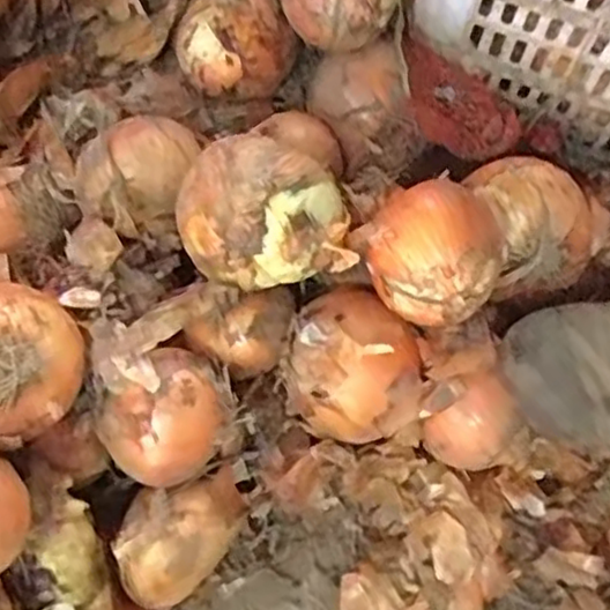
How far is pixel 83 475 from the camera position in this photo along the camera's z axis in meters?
0.535

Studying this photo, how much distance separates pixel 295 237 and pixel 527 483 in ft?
0.814

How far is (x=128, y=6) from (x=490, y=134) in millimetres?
365

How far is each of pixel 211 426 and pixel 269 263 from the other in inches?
4.41

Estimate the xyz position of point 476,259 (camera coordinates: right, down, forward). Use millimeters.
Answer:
(107, -29, 475)

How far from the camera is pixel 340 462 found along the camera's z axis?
54.5cm

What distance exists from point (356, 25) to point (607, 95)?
0.637ft

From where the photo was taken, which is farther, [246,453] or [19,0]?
[19,0]

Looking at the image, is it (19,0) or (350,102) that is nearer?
(350,102)

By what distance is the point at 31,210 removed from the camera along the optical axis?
56.2 cm

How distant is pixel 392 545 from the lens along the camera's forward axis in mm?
563

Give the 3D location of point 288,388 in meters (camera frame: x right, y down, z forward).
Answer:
(-0.011, 0.056, 0.527)

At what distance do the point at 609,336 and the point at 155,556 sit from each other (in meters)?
0.325

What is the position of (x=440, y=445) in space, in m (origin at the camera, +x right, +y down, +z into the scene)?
(0.093, 0.095, 0.535)

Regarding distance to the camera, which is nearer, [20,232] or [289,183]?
[289,183]

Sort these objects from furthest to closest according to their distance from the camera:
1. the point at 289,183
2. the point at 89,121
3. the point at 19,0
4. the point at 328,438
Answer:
the point at 19,0
the point at 89,121
the point at 328,438
the point at 289,183

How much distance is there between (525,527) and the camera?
575 mm

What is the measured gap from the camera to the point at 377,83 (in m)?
0.561

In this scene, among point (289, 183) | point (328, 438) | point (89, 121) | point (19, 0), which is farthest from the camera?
point (19, 0)

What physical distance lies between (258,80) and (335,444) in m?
0.271

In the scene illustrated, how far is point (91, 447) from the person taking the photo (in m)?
0.528

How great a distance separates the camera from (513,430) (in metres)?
0.528

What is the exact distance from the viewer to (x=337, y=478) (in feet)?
1.860
